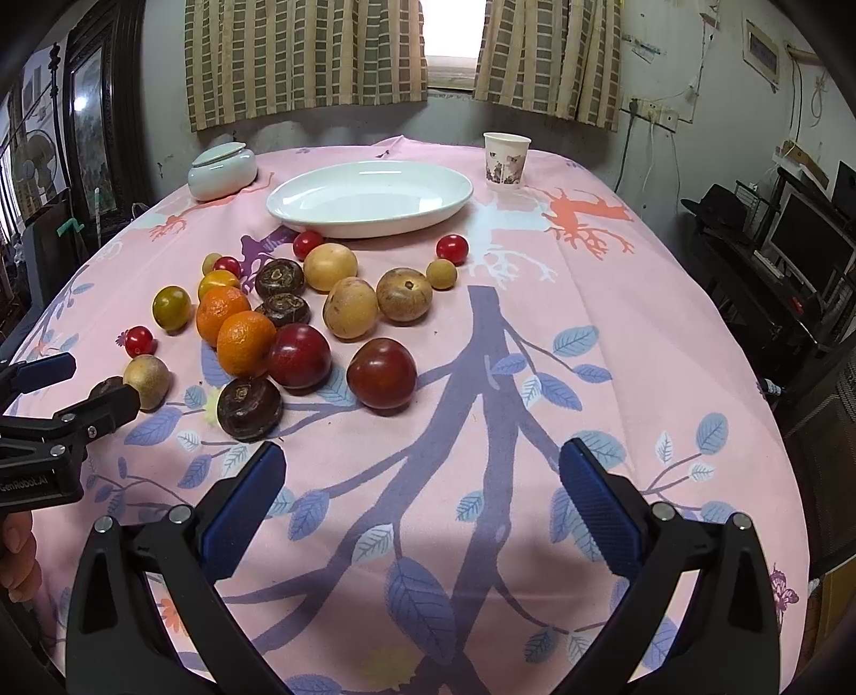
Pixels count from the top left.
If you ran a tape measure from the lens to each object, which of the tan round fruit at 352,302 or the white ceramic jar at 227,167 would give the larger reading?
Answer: the white ceramic jar
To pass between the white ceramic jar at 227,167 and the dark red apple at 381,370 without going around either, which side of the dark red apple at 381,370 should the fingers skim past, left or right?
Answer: left
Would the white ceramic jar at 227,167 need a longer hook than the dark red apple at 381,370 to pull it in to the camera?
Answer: yes
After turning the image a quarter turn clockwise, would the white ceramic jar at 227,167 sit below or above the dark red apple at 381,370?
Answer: above
